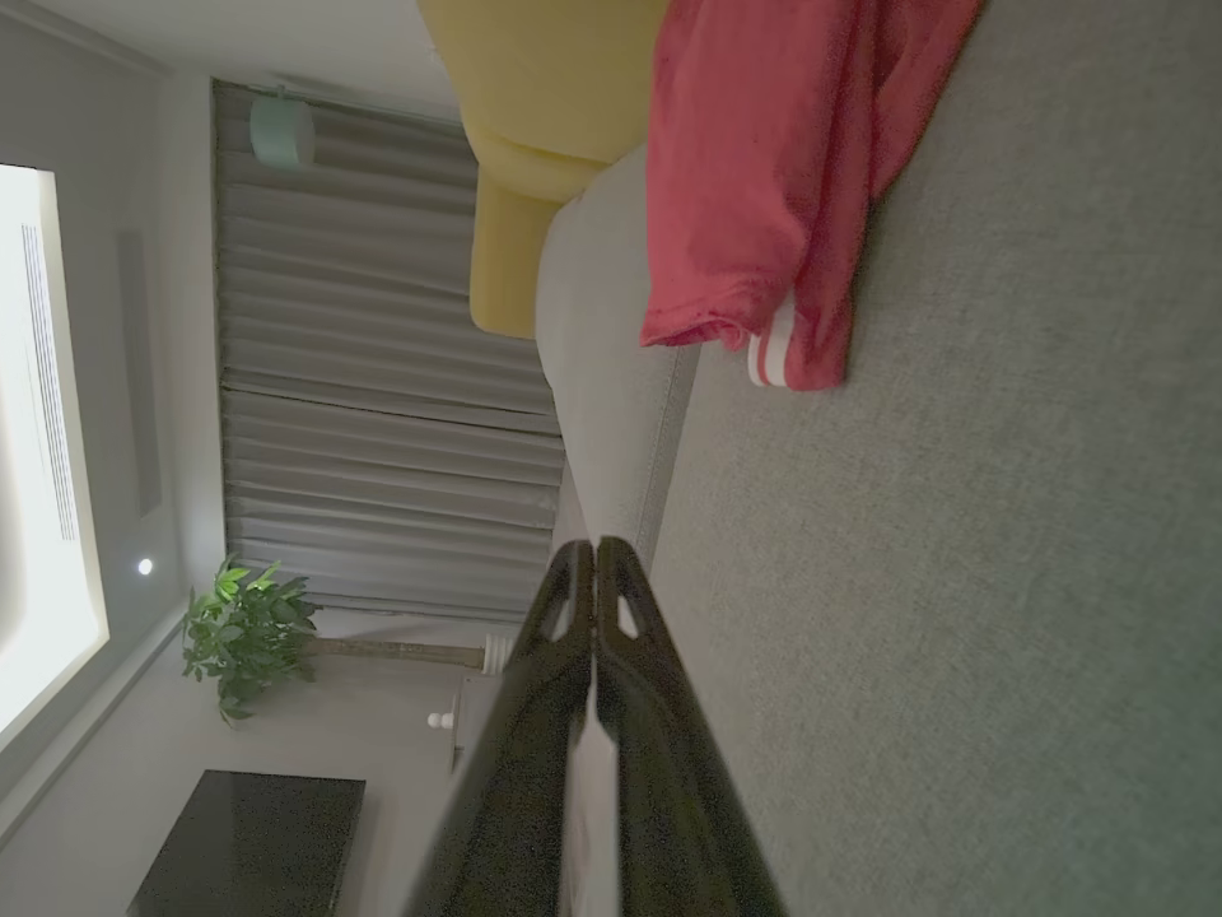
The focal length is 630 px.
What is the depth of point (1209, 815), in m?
0.097
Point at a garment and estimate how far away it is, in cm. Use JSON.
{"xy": [766, 178], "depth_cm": 19.9}
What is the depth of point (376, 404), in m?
3.684
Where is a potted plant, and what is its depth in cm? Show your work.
Position in the image: (251, 632)
Opposite edges: (249, 568), (249, 716)
Size in the image = 716 - 568 = 148 px
Actual size ≈ 78.0 cm
Distance from the camera = focal length · actual size / size in the image = 630 · 78.0 / 148 = 332.0 cm
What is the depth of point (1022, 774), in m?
0.130
